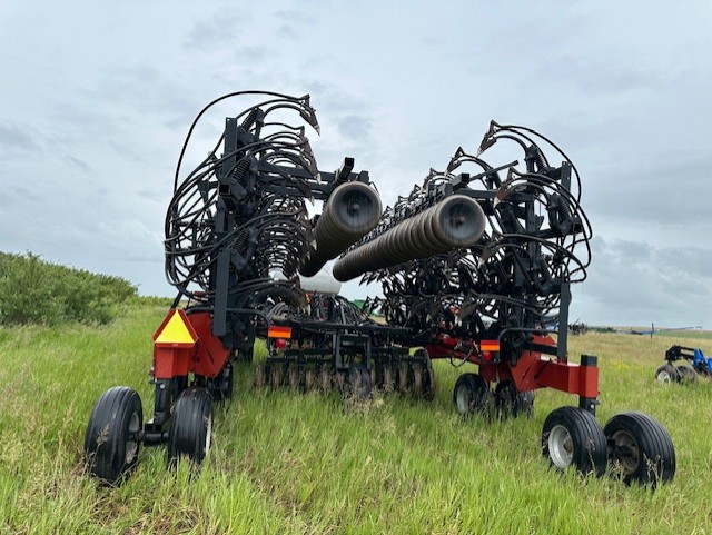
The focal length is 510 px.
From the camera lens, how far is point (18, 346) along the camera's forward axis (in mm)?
8523

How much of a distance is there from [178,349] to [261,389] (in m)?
2.34

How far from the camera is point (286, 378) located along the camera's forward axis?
6906 mm

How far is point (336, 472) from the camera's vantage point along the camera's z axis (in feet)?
11.5

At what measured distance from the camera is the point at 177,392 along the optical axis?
4469 mm

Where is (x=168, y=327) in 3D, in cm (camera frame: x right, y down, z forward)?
(-136, 44, 370)

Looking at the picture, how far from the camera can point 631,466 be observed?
13.4ft

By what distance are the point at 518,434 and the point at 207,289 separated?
354 cm

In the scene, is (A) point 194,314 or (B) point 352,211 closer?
(B) point 352,211

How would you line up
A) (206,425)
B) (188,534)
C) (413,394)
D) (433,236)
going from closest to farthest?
(188,534), (206,425), (433,236), (413,394)

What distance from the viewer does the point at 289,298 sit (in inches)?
214

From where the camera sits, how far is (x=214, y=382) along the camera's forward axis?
5285mm

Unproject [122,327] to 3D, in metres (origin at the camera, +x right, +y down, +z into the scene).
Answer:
(-6.29, 1.62, 13.76)

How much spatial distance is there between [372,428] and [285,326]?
84.5 inches

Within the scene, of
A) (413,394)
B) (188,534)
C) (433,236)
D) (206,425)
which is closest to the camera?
(188,534)

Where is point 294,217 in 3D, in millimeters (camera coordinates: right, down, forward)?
(-558, -452, 4609)

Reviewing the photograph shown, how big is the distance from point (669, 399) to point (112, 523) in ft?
28.7

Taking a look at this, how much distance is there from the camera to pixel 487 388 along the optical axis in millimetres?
6156

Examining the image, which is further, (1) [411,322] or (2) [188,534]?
(1) [411,322]

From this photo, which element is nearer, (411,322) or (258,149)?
(258,149)

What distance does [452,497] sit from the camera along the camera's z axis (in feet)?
10.2

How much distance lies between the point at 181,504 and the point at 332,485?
3.10ft

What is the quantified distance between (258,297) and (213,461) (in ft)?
7.19
